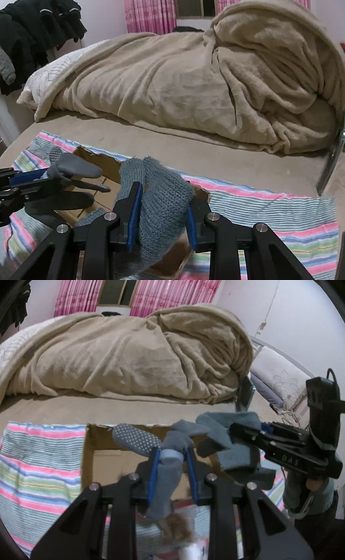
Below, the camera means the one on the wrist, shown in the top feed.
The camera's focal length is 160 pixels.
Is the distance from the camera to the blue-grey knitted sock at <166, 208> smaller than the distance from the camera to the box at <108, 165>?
Yep

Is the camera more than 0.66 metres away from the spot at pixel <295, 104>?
Nope

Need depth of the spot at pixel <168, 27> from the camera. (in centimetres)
218.2 centimetres

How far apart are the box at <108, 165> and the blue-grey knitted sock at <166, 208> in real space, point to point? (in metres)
0.195 metres

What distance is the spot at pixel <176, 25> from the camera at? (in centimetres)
215.7 centimetres

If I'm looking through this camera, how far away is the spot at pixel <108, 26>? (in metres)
1.997 metres

